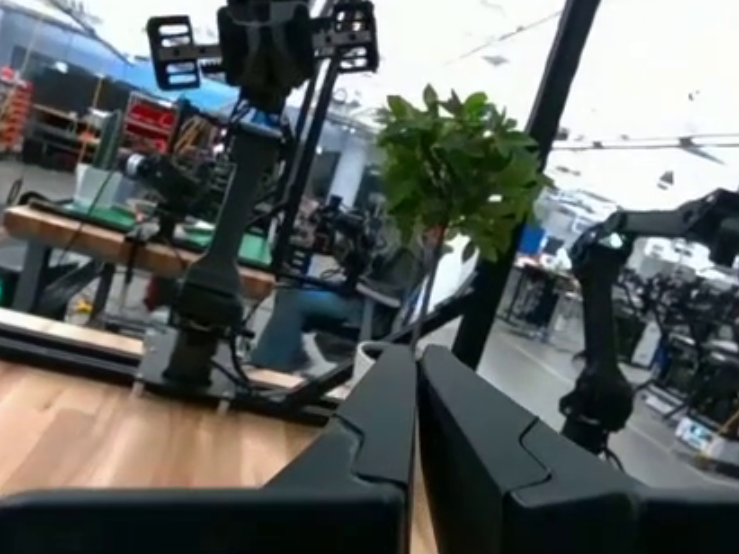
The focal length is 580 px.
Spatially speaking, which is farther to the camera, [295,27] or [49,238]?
[49,238]

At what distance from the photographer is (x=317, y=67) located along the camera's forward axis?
503 mm

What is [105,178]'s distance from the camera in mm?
2045

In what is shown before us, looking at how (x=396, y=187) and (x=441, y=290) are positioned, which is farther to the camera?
(x=441, y=290)

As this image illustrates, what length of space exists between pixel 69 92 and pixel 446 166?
537.0cm

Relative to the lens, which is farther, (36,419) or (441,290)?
(441,290)

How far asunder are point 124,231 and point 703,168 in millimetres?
4660

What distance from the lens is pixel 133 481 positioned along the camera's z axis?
55.1 centimetres

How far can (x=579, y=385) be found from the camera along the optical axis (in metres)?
0.915

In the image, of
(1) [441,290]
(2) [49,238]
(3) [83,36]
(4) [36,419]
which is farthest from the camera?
(3) [83,36]

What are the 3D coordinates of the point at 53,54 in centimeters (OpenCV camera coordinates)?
(-271.4, -190.8, 497.5)

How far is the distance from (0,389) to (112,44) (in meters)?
5.227

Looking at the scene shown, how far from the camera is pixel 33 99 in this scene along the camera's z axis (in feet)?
16.382

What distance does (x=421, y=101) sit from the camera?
66.2 centimetres

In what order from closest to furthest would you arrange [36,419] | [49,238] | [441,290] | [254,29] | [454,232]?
[254,29] → [36,419] → [454,232] → [441,290] → [49,238]

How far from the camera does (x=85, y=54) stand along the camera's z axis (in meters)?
5.024

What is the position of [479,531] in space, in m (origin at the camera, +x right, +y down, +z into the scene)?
(0.013, 0.030, 0.068)

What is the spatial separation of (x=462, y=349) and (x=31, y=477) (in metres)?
0.545

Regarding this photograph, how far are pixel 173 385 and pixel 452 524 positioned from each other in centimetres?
71.0

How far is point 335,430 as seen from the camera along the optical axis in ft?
0.236

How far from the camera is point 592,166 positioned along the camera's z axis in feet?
15.646

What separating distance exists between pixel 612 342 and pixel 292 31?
2.232 feet

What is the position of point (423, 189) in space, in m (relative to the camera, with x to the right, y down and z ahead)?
(0.062, -0.100, 0.666)
